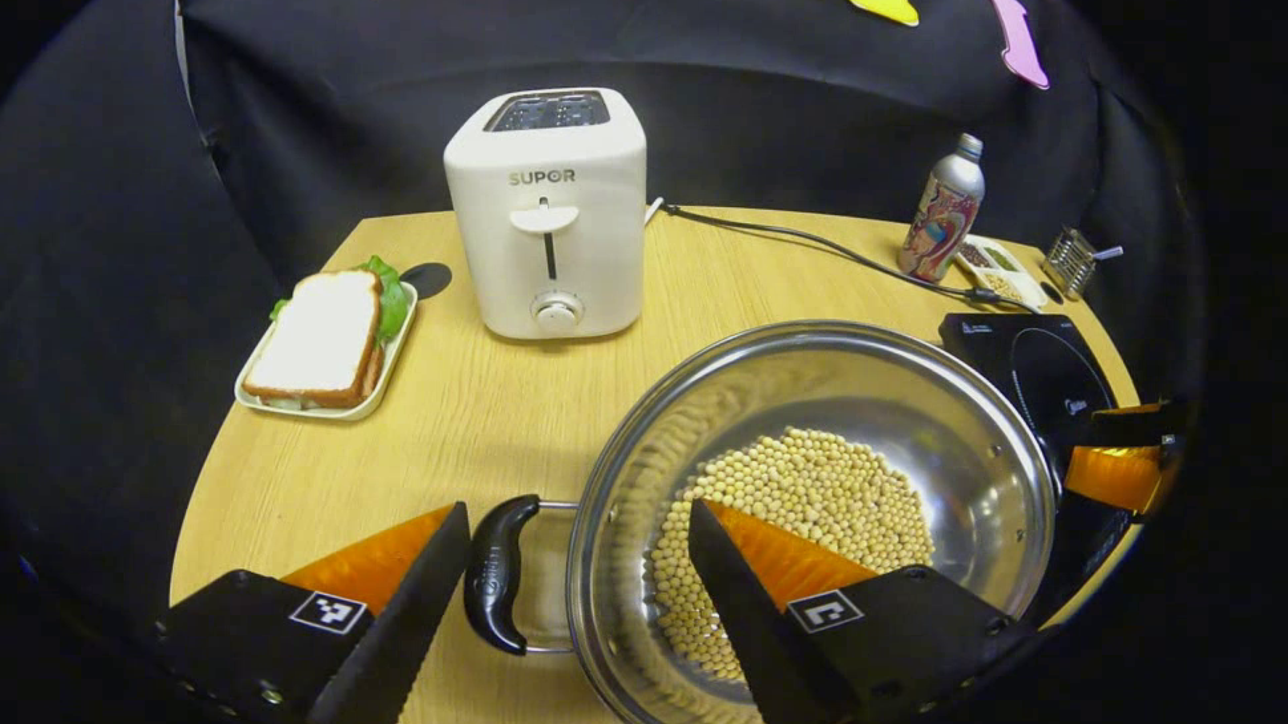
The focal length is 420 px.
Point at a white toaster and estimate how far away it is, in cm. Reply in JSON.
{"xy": [546, 211], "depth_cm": 22.2}
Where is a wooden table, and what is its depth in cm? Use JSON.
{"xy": [485, 408], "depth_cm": 26.7}
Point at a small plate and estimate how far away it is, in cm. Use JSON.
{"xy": [355, 412], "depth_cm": 24.1}
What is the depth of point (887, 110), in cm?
43.3
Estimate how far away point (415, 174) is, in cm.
49.9
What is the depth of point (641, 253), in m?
0.274
